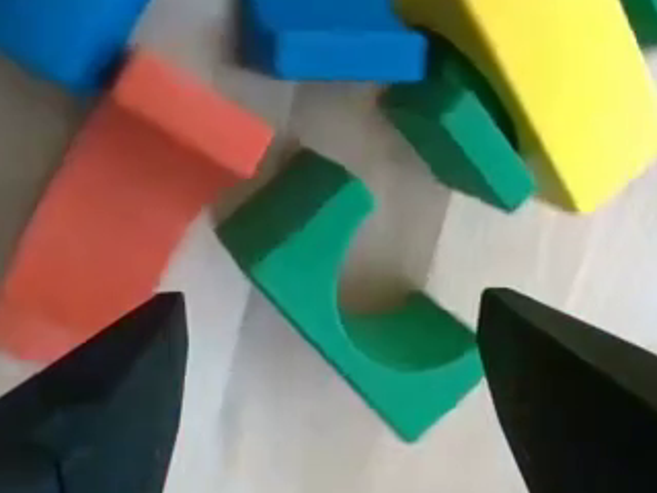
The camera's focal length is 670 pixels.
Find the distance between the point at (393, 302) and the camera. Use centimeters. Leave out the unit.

17.8

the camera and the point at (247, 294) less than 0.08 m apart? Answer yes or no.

No

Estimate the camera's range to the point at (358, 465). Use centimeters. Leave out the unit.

19.1

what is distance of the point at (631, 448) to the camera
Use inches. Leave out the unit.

2.9

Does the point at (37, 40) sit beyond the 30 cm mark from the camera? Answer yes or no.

No

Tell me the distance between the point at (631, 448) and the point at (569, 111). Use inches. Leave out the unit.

3.5

